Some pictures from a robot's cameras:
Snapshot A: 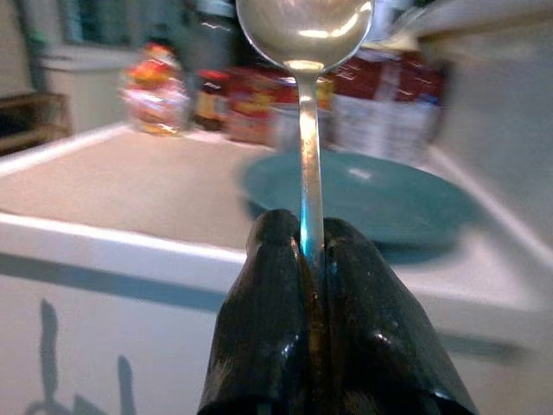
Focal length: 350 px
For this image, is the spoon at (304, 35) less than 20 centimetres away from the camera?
yes
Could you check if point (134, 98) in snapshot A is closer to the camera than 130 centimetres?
yes
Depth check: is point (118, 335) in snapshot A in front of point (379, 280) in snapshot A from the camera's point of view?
no
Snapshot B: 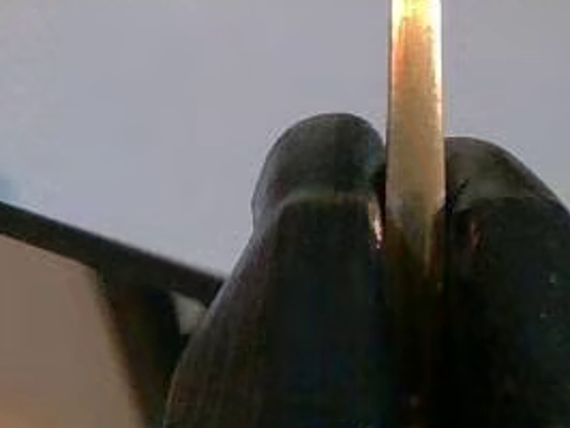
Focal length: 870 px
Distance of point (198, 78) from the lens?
That's 26.3 centimetres.
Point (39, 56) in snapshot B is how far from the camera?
Depth: 27.8 centimetres.
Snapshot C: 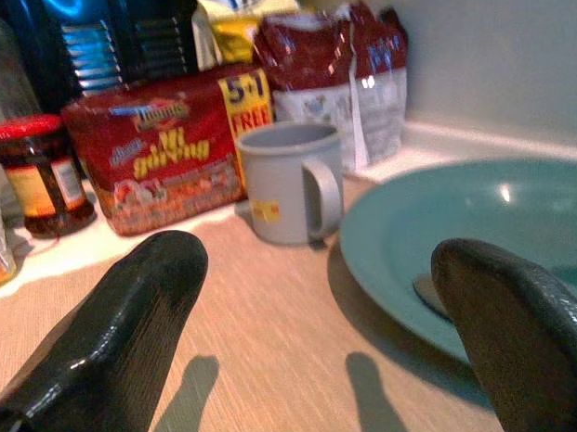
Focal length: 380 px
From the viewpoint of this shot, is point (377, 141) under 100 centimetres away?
yes
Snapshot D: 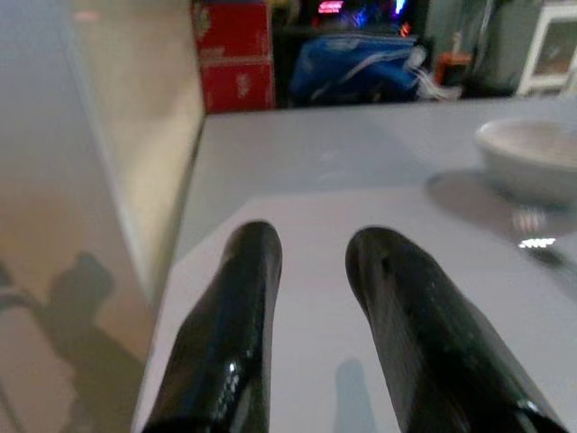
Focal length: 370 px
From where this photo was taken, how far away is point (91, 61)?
Roughly 23.2 centimetres.
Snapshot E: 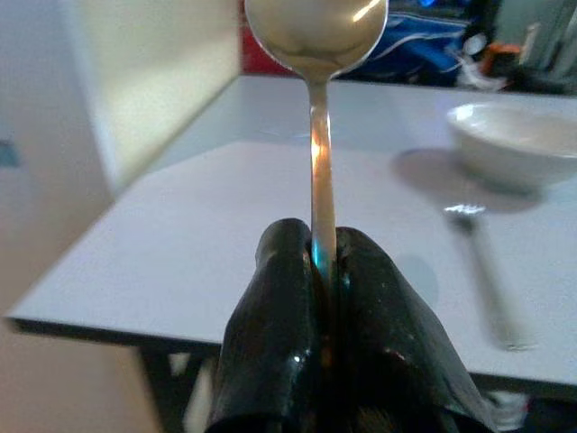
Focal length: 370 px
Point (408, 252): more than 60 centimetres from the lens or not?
no
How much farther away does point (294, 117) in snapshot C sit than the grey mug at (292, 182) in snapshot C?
Depth difference is 11.1 centimetres.
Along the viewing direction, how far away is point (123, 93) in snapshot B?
I'd say 26.2 centimetres.
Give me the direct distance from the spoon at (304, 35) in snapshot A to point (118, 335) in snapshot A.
Around 30.0 centimetres.
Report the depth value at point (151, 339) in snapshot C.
Approximately 7.0 centimetres.
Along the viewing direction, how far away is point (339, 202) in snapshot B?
It's roughly 7.3 centimetres from the lens.
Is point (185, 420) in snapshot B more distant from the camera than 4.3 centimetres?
yes
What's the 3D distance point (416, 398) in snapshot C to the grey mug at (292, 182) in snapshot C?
Just about 15.1 centimetres.
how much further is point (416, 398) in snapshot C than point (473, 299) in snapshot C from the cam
7.7 centimetres more distance.
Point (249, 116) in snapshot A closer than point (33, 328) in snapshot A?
no
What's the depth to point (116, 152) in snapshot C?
Somewhere near 30.3 centimetres.
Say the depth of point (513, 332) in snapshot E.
Roughly 22.6 centimetres from the viewpoint.
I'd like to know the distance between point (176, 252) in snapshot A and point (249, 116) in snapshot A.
36.4 centimetres
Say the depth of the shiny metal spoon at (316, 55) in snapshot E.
Estimated at 11.4 centimetres.
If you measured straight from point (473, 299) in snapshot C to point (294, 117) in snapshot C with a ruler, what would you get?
That's roughly 31.1 centimetres.
